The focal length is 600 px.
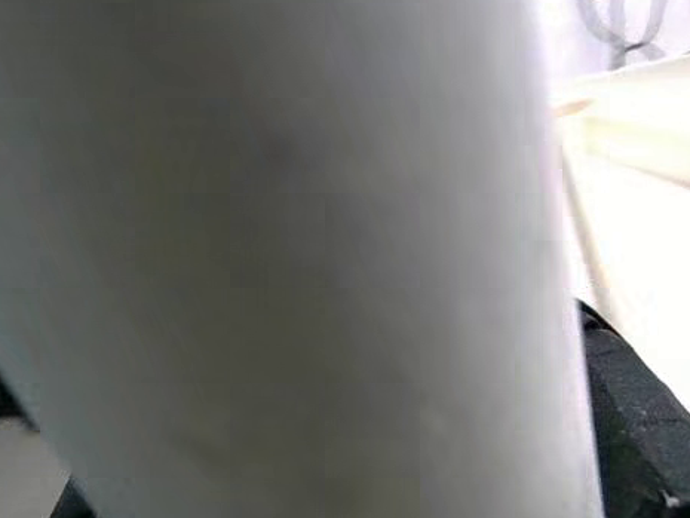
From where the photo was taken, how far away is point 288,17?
3.9cm

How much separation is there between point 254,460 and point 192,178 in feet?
0.080

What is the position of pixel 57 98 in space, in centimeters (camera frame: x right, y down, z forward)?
(-1.9, -1.1, 3.9)

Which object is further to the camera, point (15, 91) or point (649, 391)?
point (649, 391)

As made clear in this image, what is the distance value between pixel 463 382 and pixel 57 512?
0.159 feet

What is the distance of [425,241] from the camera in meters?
0.045

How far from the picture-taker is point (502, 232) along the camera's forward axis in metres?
0.048

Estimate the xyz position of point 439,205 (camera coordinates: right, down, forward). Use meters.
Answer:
(0.007, -0.004, 0.045)

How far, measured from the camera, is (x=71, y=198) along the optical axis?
41 mm

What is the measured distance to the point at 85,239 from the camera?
0.043 meters

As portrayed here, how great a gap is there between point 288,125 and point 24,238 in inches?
0.85

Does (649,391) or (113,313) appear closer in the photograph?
(113,313)

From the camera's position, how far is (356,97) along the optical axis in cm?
4.1

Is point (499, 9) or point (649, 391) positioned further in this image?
point (649, 391)

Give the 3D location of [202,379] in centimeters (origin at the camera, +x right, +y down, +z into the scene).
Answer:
(-1.1, 0.9, 4.6)

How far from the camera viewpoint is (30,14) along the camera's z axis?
3.8 centimetres

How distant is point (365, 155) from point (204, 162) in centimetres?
1.1

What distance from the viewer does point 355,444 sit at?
0.049 metres

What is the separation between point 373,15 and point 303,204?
0.044 ft

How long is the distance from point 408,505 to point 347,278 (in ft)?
0.074

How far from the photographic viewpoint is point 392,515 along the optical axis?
0.173 ft
